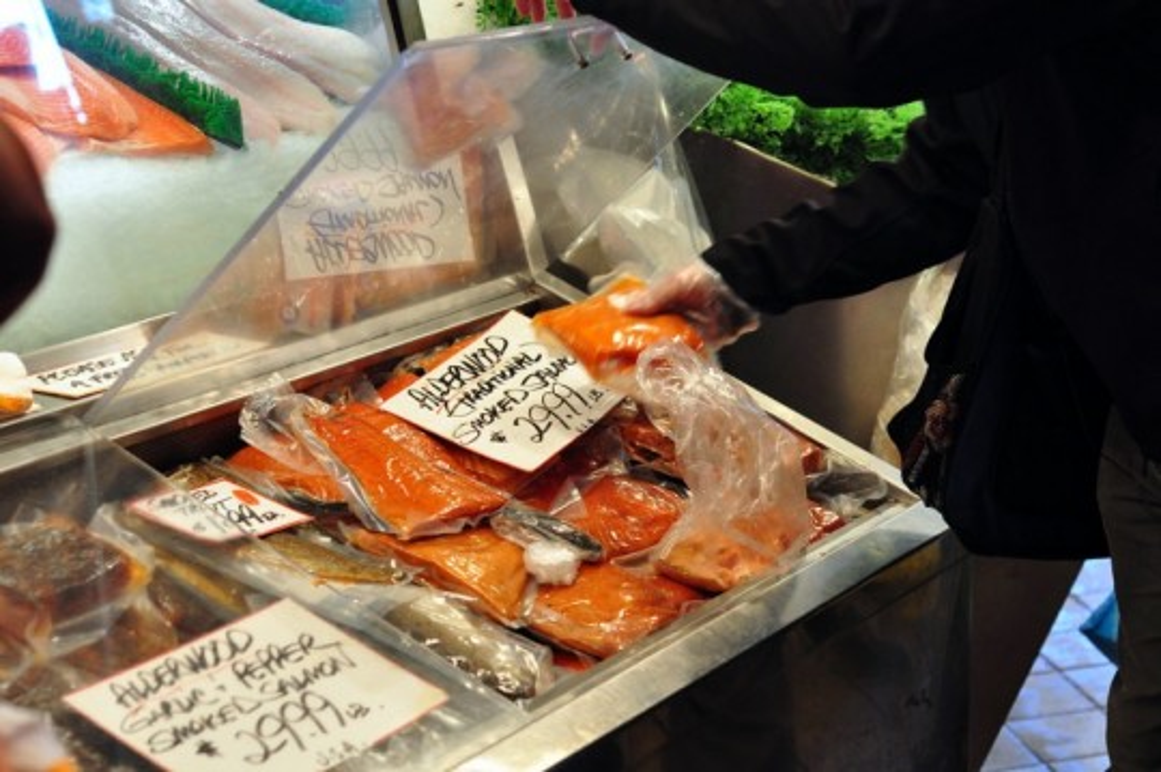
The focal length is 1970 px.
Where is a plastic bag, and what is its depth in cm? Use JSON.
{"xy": [725, 474], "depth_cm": 188.2}
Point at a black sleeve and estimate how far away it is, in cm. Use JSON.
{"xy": [869, 220], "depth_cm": 195.7}
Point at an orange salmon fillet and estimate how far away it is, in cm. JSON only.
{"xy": [403, 480], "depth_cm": 191.7}
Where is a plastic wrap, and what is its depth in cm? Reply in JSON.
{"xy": [368, 463], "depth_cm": 194.0}
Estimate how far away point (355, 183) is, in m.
1.83
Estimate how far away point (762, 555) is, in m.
1.86
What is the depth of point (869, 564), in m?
1.88
